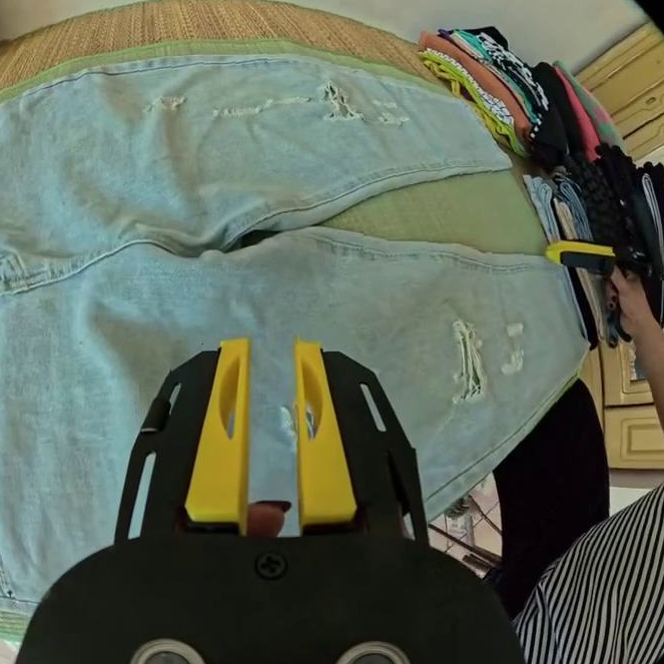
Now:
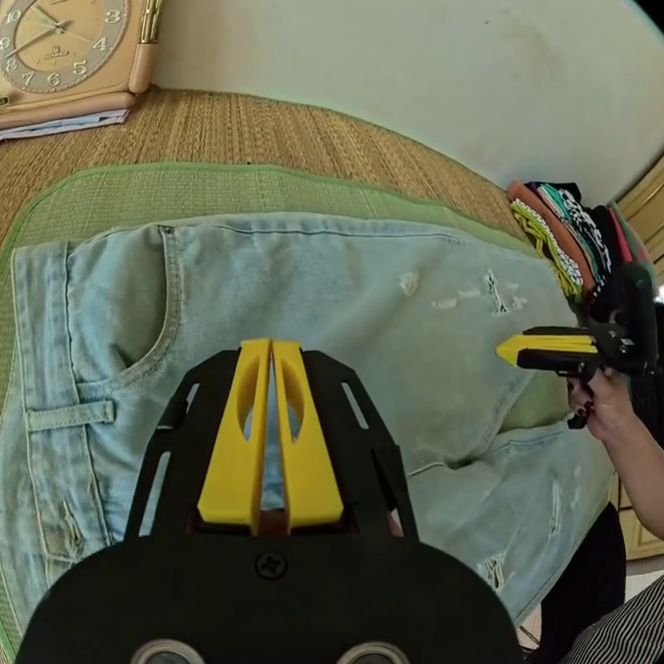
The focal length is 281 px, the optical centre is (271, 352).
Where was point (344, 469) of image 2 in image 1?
on the gripper
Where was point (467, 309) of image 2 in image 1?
[270, 112]
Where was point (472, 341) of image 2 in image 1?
[269, 137]
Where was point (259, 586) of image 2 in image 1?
on the gripper
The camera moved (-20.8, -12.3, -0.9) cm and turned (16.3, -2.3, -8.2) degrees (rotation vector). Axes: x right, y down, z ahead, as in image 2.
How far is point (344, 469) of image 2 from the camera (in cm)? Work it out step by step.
Match in image 1: it moves with the camera, so can't triangulate
Estimated depth ~ 7.0 cm
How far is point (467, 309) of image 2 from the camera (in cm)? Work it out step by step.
Match in image 1: (270, 112)
Lens distortion: too large to triangulate
Estimated depth ~ 30.5 cm
